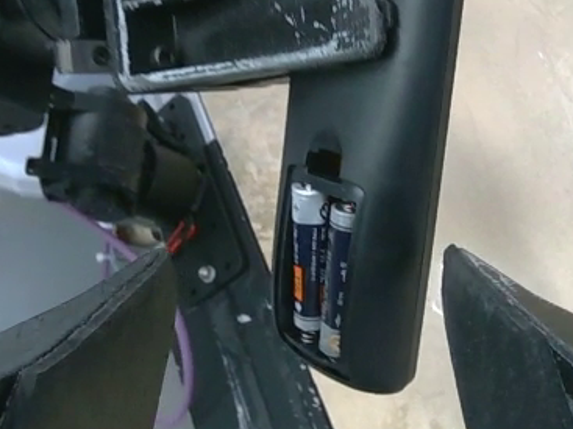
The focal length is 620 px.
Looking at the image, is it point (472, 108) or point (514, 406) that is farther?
point (472, 108)

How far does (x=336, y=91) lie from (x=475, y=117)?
0.932 feet

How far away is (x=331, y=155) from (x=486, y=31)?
31.2 cm

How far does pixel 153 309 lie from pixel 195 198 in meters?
0.40

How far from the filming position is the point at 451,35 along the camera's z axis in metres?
0.14

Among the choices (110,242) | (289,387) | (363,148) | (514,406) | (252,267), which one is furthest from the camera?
(110,242)

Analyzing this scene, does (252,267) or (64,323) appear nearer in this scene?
(64,323)

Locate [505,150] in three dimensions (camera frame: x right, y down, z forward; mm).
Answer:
(141, -41, 388)

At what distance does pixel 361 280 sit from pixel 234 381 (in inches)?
13.40

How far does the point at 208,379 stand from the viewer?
48.4 cm

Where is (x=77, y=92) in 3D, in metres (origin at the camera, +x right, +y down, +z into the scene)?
(-0.146, -0.085, 0.431)

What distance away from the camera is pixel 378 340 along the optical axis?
0.516 feet

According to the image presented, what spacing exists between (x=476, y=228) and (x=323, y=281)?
9.94 inches

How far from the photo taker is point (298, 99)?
159mm

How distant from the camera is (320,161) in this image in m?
0.16

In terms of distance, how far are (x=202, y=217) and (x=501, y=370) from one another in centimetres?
43.8

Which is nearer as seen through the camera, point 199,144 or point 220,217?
point 220,217

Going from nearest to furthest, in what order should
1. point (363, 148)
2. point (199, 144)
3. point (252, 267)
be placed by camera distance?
point (363, 148), point (252, 267), point (199, 144)

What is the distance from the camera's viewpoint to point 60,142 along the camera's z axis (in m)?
0.42

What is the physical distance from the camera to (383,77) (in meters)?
0.14

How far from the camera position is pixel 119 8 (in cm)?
17.1

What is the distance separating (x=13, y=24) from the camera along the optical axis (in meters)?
0.25

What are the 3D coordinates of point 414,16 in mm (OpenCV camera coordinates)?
(28, -43, 132)
